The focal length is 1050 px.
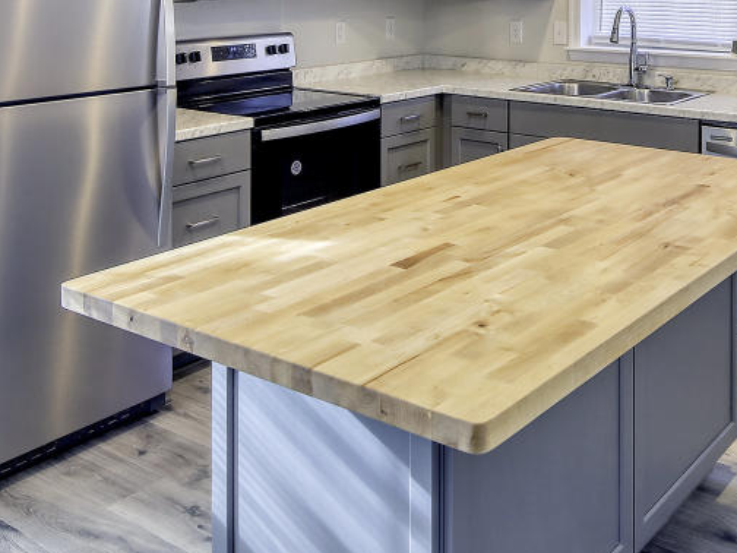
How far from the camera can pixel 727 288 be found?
9.14 ft

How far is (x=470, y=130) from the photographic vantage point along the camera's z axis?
4.75m

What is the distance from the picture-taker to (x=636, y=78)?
186 inches

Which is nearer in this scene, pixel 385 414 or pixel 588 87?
pixel 385 414

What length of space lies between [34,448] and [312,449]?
160cm

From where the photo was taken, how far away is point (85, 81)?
3.16 metres

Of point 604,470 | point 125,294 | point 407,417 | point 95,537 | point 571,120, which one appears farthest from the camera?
point 571,120

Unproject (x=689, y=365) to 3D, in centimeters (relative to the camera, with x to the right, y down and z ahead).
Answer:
(81, 23, 262)

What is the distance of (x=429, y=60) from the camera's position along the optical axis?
18.4 feet

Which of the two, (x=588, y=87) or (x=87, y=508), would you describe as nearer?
(x=87, y=508)

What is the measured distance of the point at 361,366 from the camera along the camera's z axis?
147 centimetres

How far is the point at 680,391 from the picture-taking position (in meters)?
2.59

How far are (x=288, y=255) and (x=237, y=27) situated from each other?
2.77m

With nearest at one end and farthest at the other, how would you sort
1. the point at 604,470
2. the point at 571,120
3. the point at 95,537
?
the point at 604,470, the point at 95,537, the point at 571,120

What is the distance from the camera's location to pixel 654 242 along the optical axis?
6.64 ft

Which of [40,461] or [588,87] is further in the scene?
[588,87]

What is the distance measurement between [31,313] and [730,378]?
1.99 meters

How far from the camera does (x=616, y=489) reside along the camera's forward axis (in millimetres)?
2321

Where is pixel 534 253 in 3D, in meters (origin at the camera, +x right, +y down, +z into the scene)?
(0.32, -0.04, 1.99)

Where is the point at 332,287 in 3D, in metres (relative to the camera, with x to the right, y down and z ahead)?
(-0.06, 0.02, 1.82)

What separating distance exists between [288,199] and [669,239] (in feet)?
7.26

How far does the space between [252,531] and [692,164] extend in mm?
1488

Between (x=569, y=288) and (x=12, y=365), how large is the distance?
196cm
